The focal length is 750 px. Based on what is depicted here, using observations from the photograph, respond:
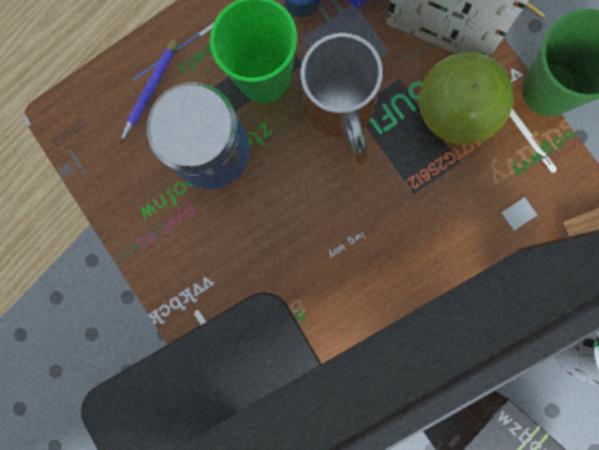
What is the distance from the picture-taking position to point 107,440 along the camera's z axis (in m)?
0.678

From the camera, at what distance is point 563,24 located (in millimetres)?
613

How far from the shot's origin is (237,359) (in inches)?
26.80

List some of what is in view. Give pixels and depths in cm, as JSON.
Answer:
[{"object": "mug", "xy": [341, 85], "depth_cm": 70.7}, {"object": "monitor", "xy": [298, 437], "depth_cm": 31.1}]

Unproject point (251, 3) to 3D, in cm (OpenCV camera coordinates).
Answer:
(-4.0, -18.1, 61.4)

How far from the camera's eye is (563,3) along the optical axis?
28.00 inches

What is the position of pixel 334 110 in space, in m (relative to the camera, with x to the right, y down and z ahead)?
(0.028, -0.093, 0.611)

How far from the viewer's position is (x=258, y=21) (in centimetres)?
64.5

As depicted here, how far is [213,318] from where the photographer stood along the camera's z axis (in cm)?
68.6

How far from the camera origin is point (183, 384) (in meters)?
0.680

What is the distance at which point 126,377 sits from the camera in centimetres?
68.3
